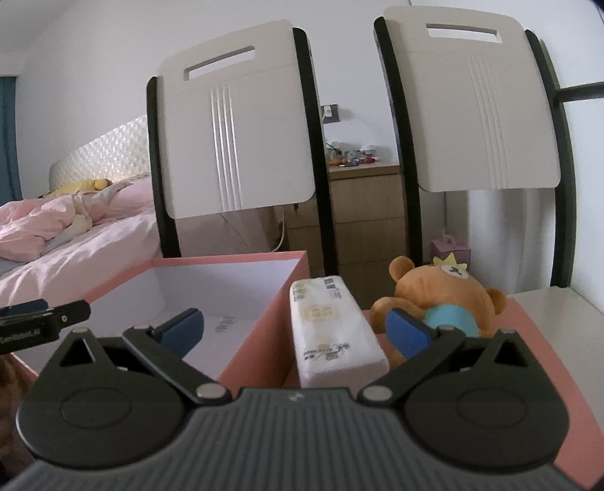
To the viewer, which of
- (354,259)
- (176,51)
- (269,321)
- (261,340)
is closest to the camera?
(261,340)

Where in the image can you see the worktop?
(559, 321)

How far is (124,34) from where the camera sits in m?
1.22

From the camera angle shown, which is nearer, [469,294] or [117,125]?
[469,294]

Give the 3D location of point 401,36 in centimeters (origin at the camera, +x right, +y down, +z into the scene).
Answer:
(17.6, -33.6, 33.9)

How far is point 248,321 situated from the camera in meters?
0.45

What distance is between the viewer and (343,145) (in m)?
1.22

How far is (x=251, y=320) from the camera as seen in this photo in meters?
0.45

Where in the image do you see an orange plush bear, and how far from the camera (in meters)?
(446, 302), 0.228 meters

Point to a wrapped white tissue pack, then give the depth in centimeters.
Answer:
(332, 325), 19.9 centimeters

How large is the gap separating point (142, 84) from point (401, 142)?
161.1 centimetres

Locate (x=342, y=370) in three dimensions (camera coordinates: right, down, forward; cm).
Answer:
(3.0, 7.5, 15.5)

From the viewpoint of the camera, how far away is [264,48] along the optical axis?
400 millimetres

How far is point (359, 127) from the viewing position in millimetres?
1181

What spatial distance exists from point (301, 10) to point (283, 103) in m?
1.13

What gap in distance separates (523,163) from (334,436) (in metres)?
0.50

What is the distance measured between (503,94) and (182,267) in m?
0.63

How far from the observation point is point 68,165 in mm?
1496

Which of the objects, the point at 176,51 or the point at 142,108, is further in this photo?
the point at 142,108

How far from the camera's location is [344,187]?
86.7cm
